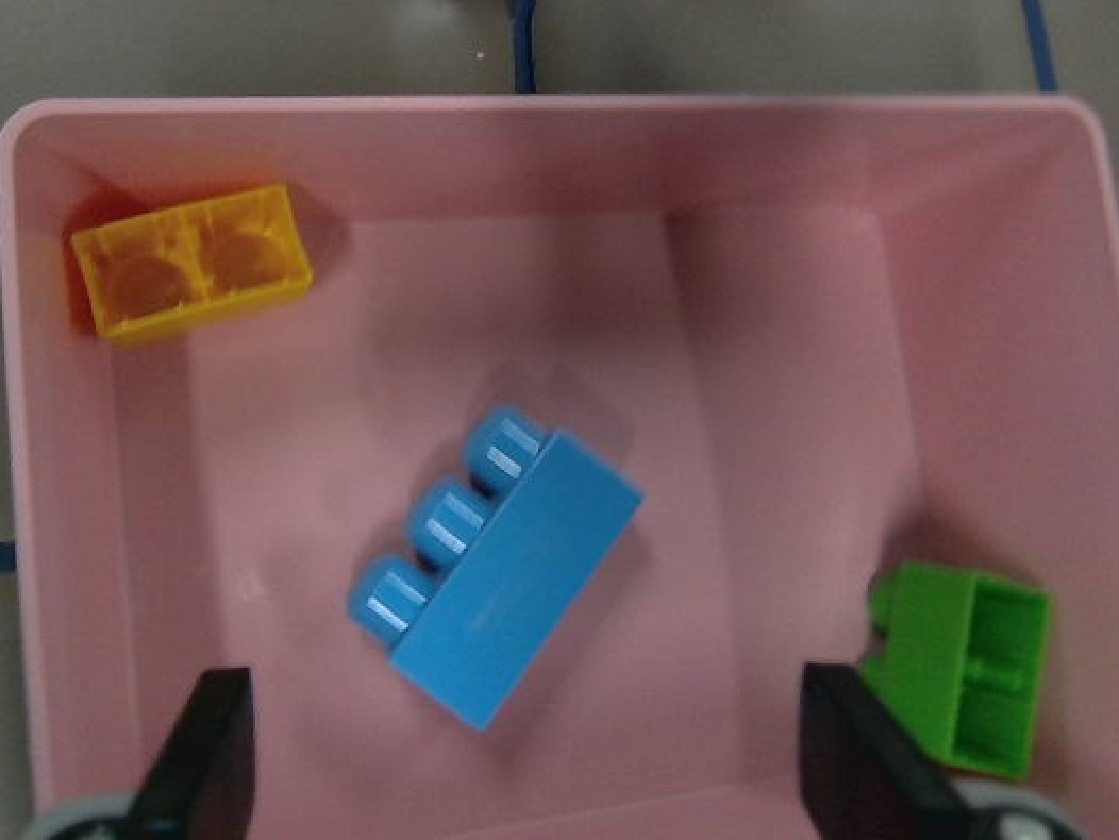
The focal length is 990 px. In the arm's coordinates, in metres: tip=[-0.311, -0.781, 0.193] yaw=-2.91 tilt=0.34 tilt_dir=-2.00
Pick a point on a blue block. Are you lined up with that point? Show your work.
Blue block: at (509, 547)
Spot straight below the gripper: (393, 591)
Gap right in the picture ≈ 0.037 m
Gap up in the picture ≈ 0.013 m
Picture right, in the arm's axes = (cos(yaw), sin(yaw)) = (cos(-2.91), sin(-2.91)) = (-0.973, -0.230)
Picture up, in the arm's axes = (-sin(yaw), cos(yaw)) = (0.230, -0.973)
Move = gap right × picture right + gap up × picture up = 0.037 × (-0.973, -0.230) + 0.013 × (0.230, -0.973) = (-0.033, -0.021) m
Goal = tip + move = (-0.311, -0.781) + (-0.033, -0.021) = (-0.344, -0.802) m
Distance to move = √((-0.033)² + (-0.021)²) = 0.039 m
Lined up (within 0.02 m)? 0.039 ≥ 0.02, so no
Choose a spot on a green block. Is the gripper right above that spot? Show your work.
Green block: at (958, 668)
Spot straight below the gripper: (393, 591)
Gap right in the picture ≈ 0.187 m
Gap up in the picture ≈ -0.031 m
Picture right, in the arm's axes = (cos(yaw), sin(yaw)) = (cos(-2.91), sin(-2.91)) = (-0.973, -0.230)
Picture up, in the arm's axes = (-sin(yaw), cos(yaw)) = (0.230, -0.973)
Move = gap right × picture right + gap up × picture up = 0.187 × (-0.973, -0.230) + (-0.031) × (0.230, -0.973) = (-0.189, -0.013) m
Goal = tip + move = (-0.311, -0.781) + (-0.189, -0.013) = (-0.500, -0.794) m
Distance to move = √((-0.189)² + (-0.013)²) = 0.189 m
Lined up (within 0.02 m)? 0.189 ≥ 0.02, so no
